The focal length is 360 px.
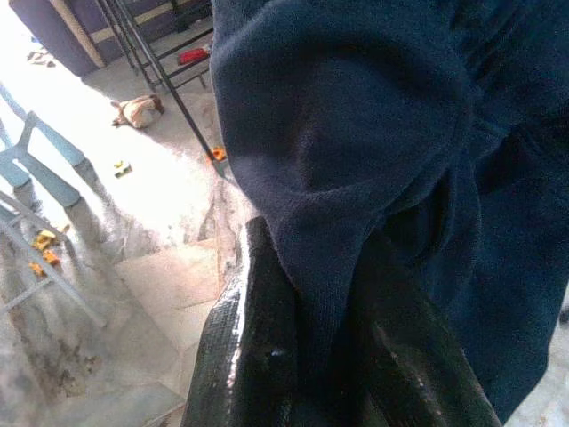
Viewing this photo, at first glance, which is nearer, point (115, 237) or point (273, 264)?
point (273, 264)

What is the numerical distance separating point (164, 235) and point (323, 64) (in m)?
1.114

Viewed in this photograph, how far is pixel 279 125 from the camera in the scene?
7.9 centimetres

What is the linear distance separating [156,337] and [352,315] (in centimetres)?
96.2

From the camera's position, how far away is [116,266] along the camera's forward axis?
1080 millimetres

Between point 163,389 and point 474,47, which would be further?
point 163,389

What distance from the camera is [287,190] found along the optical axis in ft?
0.234

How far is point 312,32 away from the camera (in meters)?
0.068

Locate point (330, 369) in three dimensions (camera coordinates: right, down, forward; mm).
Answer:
(8, 28, 64)

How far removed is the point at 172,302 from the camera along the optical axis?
961mm

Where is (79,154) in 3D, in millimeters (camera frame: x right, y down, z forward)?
(-822, -229, 1429)

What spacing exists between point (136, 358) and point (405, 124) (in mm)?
986

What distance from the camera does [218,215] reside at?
1110mm

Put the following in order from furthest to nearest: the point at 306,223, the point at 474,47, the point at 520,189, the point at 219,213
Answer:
1. the point at 219,213
2. the point at 520,189
3. the point at 474,47
4. the point at 306,223

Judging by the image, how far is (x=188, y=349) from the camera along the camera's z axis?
87.6cm

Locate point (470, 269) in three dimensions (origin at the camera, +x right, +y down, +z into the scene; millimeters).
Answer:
(51, 16, 100)

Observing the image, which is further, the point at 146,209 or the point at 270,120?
the point at 146,209

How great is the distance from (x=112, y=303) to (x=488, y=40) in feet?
3.604

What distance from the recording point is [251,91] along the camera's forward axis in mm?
82

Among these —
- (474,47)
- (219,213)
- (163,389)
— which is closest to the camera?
(474,47)

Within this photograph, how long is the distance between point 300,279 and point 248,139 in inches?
1.59

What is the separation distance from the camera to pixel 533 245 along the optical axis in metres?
0.113

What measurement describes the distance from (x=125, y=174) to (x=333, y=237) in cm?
142.3
